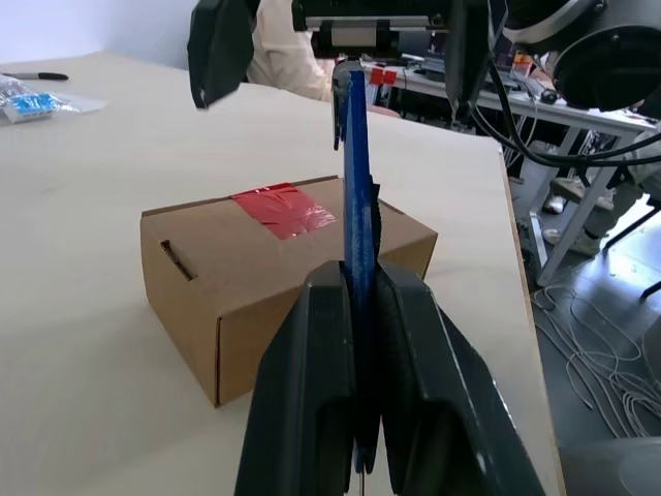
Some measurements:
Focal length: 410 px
The spot at pixel (344,42) lies at roughly 16.5 cm from the camera.
The spot at pixel (485,379) lies at roughly 6.2 cm from the camera.
The red tape at pixel (281,210) lies at roughly 22.8 cm from the camera.
The spot at pixel (605,105) lies at roughly 25.0 cm from the camera.
